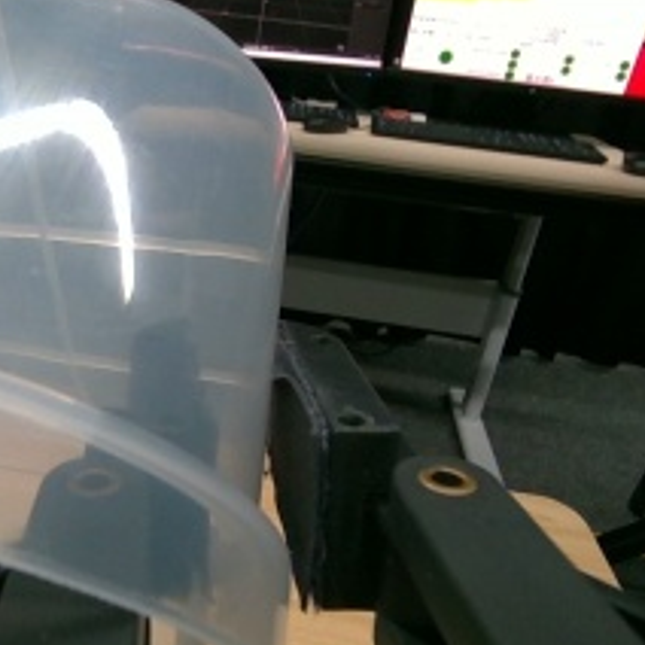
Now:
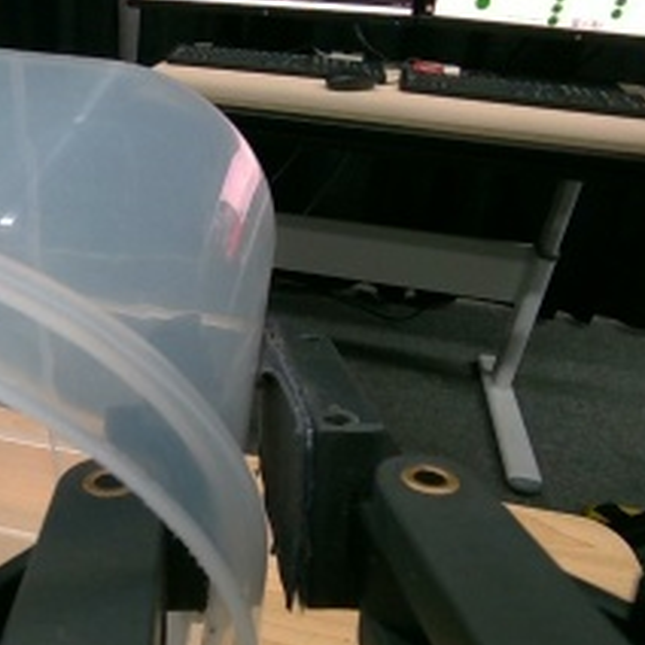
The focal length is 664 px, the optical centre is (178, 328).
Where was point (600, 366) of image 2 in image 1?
[564, 400]
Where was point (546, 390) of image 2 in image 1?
[513, 423]
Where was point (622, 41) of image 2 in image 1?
[571, 95]
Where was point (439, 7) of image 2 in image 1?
[406, 61]
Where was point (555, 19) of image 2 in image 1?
[511, 74]
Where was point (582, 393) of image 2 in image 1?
[548, 426]
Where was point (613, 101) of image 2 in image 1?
[565, 148]
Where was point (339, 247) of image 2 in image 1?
[315, 283]
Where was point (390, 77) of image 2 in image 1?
[362, 122]
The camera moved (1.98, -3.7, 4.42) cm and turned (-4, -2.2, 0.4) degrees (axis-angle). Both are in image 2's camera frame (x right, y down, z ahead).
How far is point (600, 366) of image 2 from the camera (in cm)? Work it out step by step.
In image 1: (564, 400)
Lens distortion: small
With the camera's turn undone = (564, 400) rotated by (4, 2.2, -0.4) degrees = (597, 352)
Disparity in y = 352 - 366 = -14 px
Pixels from centre = 352 - 328 = 24 px
Depth = (focal length * move down - pixels from centre * move ahead) / disparity = (664 * (-3.7) - 24 * 4.42) / (-14) = (-2456.8 - 106.08) / (-14) = -2562.88 / (-14) = 183.1 cm
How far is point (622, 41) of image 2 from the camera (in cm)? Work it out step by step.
In image 1: (571, 95)
Lens distortion: small
With the camera's turn undone = (571, 95) rotated by (4, 2.2, -0.4) degrees = (616, 32)
Disparity in y = 32 - 41 = -9 px, too small to triangulate
Estimated depth: about 129.0 cm
